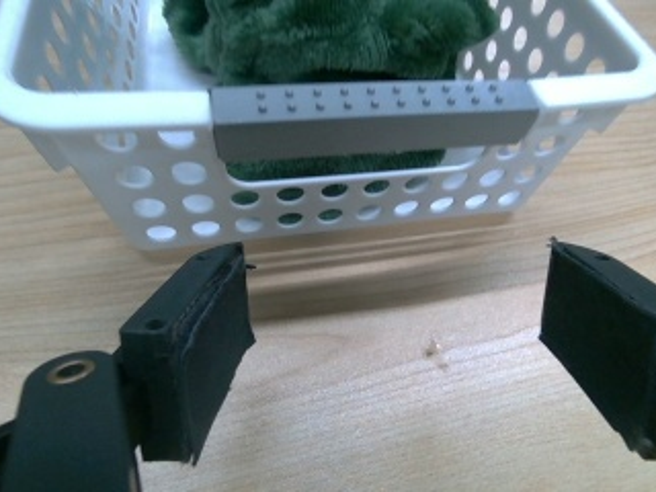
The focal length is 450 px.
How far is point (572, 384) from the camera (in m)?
0.15
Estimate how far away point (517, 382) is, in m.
0.15
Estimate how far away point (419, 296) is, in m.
0.16
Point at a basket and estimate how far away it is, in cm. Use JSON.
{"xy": [87, 80], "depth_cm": 14.2}
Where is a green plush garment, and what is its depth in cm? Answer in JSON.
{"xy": [259, 42], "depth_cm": 12.1}
